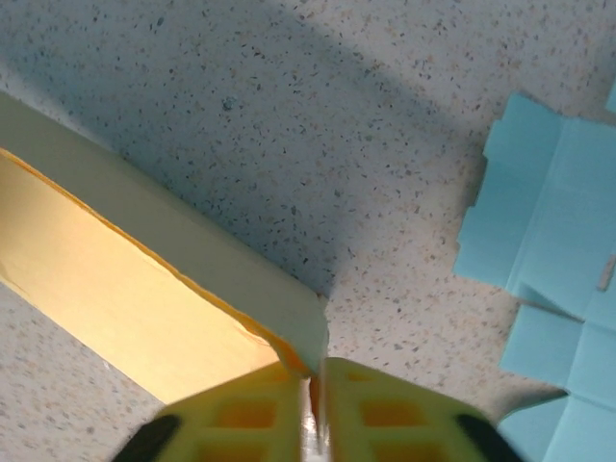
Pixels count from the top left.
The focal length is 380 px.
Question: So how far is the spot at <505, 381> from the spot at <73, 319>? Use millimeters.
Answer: 212 millimetres

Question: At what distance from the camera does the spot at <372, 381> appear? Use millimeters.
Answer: 76 millimetres

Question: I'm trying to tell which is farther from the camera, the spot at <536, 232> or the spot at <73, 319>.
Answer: The spot at <536, 232>

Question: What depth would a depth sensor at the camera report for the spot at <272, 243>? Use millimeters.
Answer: 219 millimetres

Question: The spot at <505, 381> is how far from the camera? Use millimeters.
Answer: 208 millimetres

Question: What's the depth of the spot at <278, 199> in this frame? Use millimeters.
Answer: 217 millimetres

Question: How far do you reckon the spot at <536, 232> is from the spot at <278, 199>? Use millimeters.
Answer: 141 millimetres

